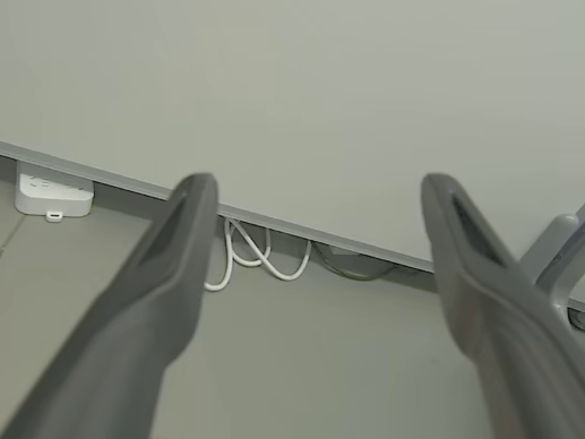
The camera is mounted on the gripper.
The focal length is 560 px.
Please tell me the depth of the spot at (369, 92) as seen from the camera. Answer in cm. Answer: 67.1 cm
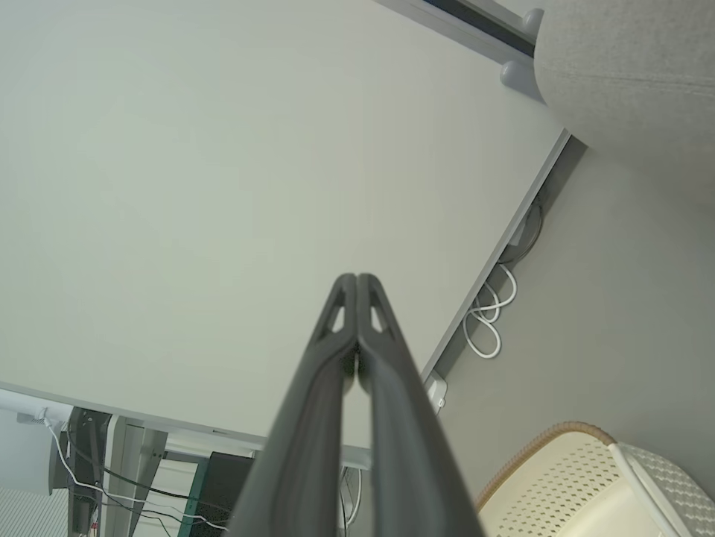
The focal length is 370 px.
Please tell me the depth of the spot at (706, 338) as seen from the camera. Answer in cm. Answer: 42.2 cm
